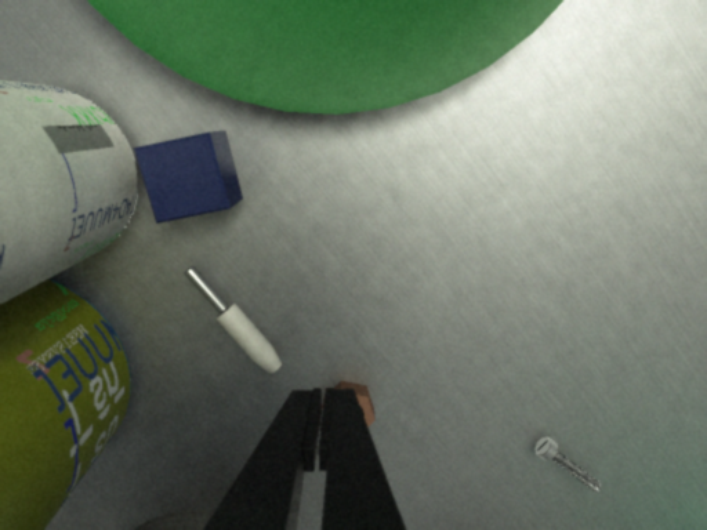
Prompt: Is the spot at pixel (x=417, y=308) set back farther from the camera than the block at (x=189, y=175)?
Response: yep

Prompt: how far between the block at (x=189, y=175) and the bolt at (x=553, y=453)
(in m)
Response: 0.15 meters

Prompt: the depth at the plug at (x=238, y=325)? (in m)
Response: 0.18 meters

